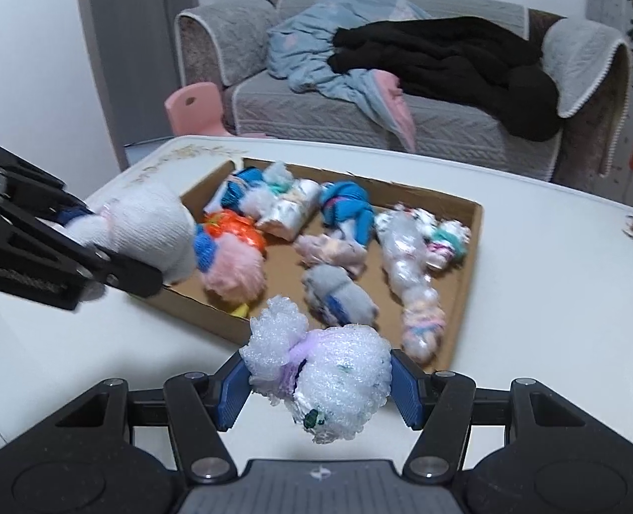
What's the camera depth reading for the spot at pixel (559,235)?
38 centimeters
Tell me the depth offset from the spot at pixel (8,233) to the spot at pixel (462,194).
35 centimeters
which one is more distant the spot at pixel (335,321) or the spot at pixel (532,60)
the spot at pixel (532,60)
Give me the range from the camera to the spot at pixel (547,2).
108 centimeters
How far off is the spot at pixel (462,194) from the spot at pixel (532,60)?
106 centimeters
